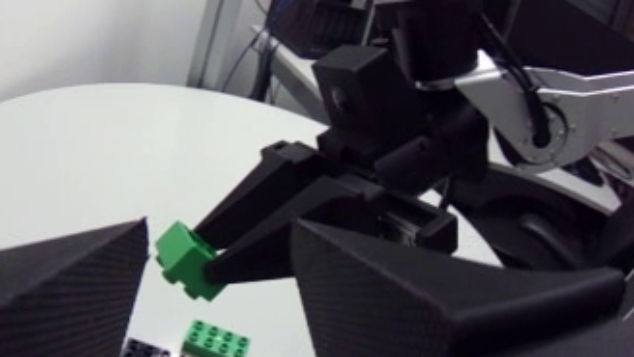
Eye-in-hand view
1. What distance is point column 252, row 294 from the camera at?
20.1 in
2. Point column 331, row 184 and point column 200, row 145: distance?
21.9 in
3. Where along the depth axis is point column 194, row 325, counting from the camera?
16.5 in
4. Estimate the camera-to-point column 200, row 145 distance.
28.7 in
